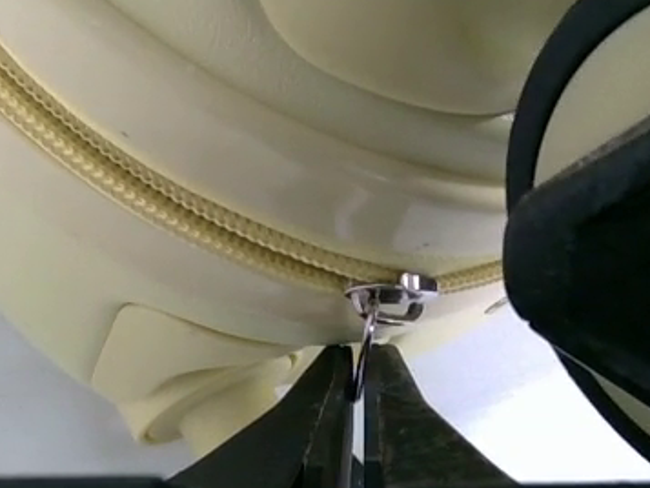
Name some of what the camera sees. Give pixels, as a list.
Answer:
- zipper track (71,141)
- slider (396,297)

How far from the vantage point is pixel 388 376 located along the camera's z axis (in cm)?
11.6

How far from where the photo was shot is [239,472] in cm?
7.9

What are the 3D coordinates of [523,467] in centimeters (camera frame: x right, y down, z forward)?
(7.5, 8.4, 25.5)

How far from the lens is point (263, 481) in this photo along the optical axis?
0.246 feet

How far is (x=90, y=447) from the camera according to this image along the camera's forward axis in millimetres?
207

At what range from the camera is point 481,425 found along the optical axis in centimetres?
25.6

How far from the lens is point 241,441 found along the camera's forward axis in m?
0.09

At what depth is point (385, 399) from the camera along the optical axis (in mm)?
104

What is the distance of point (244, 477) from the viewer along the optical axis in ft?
0.25
